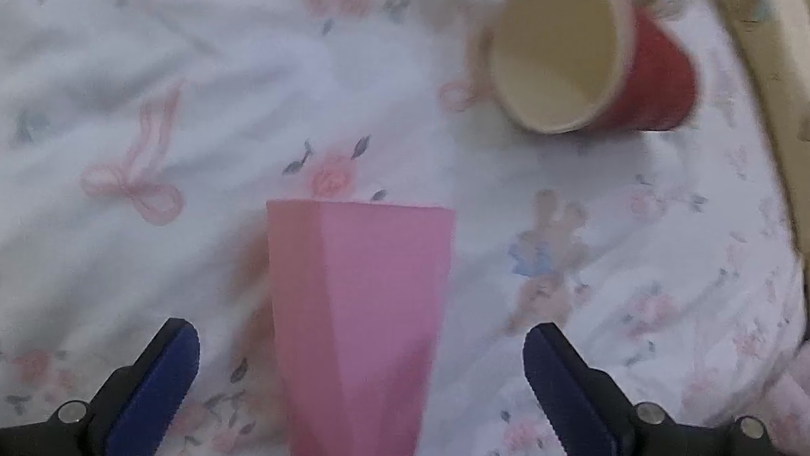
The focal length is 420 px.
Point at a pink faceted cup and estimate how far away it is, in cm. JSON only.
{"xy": [361, 338], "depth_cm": 12.2}
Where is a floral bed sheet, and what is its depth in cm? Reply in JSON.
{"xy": [88, 61], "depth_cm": 14.7}
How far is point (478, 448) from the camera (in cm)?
17.9
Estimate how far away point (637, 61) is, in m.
0.136
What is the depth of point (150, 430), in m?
0.078
